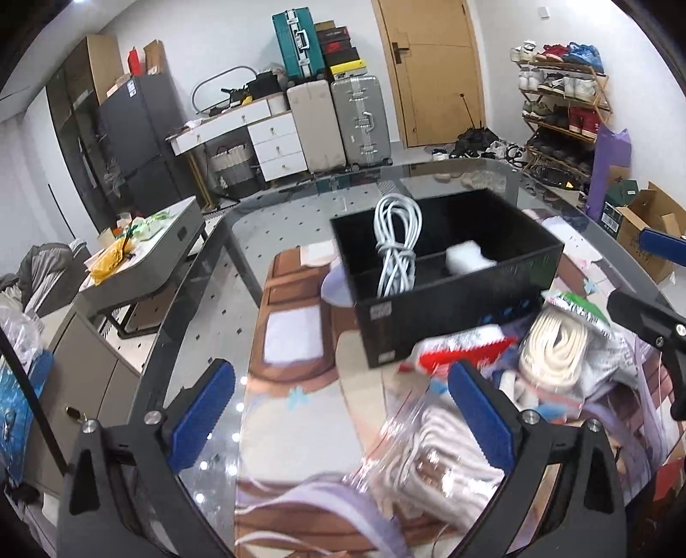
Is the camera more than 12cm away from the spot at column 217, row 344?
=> yes
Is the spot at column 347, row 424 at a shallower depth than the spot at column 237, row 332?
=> yes
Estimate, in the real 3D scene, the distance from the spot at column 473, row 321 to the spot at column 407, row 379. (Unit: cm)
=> 6.7cm
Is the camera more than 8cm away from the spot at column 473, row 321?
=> yes
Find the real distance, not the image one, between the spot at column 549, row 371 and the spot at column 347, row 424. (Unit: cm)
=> 15.0cm
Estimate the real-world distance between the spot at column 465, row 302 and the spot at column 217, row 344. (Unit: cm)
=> 25.8cm
